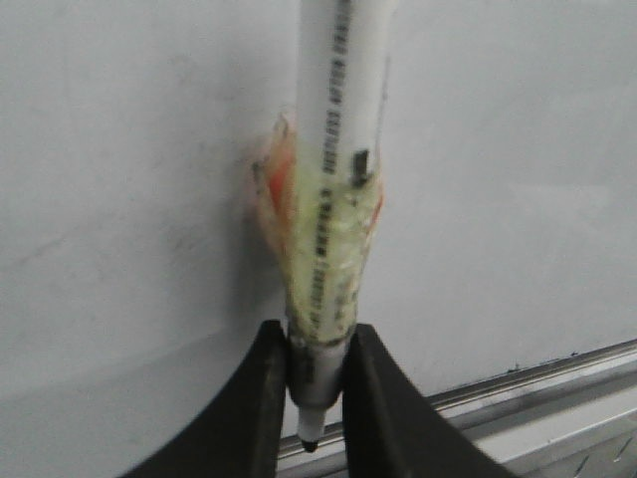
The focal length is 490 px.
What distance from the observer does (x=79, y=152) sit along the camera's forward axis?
91 mm

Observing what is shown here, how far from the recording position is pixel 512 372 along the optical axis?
19.7 cm

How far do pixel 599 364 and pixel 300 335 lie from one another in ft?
0.588

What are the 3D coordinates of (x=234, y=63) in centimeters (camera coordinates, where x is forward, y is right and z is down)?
(9.4, -1.6, -3.0)

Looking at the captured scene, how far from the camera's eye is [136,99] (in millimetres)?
90

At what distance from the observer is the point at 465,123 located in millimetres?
124

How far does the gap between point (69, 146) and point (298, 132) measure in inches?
1.66

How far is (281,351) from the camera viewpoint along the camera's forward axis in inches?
3.84

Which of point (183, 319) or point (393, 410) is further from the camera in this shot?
point (183, 319)

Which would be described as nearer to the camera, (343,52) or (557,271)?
(343,52)

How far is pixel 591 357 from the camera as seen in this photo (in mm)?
217

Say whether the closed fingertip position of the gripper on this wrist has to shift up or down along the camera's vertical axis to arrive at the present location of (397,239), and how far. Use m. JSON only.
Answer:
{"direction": "up", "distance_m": 0.027}

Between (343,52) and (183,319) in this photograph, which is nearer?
(343,52)

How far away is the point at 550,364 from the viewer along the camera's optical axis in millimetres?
206

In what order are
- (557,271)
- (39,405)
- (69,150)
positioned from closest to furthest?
(69,150) → (39,405) → (557,271)

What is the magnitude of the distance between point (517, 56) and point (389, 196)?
0.046 metres

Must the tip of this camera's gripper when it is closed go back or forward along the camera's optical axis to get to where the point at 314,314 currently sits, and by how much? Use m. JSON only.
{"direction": "back", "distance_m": 0.019}

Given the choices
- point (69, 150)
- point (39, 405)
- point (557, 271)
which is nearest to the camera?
point (69, 150)

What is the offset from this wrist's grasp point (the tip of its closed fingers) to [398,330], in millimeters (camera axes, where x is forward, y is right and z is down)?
(39, 25, 2)

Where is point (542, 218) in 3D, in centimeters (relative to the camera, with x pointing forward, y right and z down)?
(15.6, 7.1, 0.0)

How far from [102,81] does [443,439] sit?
0.080m

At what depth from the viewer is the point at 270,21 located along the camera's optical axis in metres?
0.093

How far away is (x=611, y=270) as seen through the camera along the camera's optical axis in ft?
0.618

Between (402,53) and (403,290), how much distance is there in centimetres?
7.0

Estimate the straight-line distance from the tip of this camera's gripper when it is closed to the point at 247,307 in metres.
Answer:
0.023

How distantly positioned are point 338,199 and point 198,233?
3.9 centimetres

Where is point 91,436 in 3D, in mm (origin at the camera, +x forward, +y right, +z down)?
(126, -58, 55)
